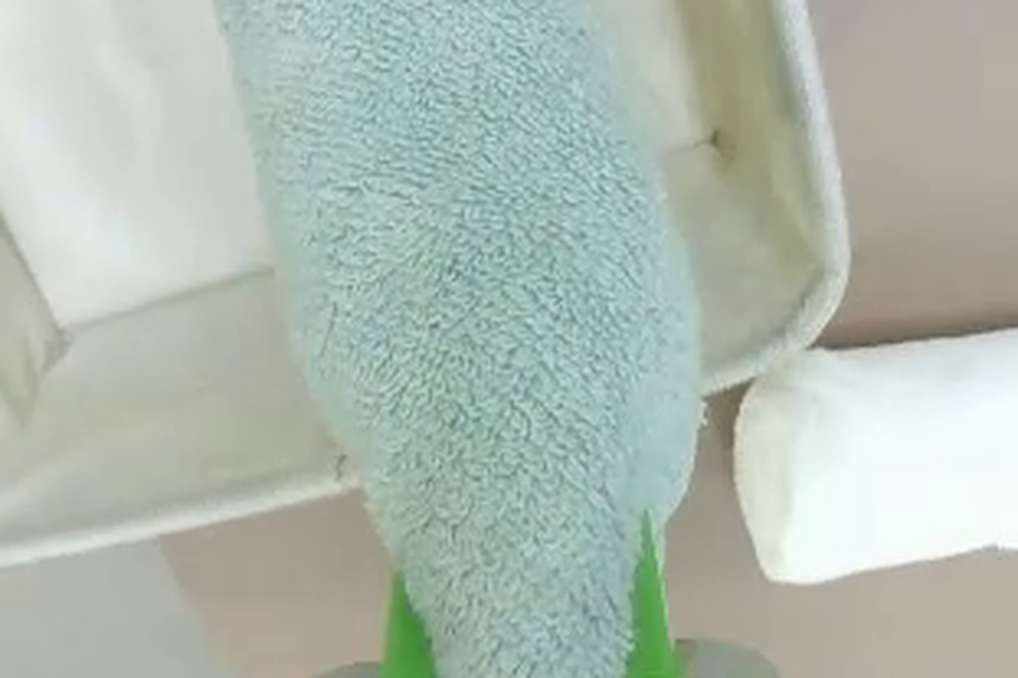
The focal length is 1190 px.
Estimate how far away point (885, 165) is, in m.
0.407
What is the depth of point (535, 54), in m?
0.147
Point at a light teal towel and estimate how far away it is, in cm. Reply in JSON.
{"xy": [489, 293], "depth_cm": 13.2}
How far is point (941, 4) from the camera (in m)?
0.380
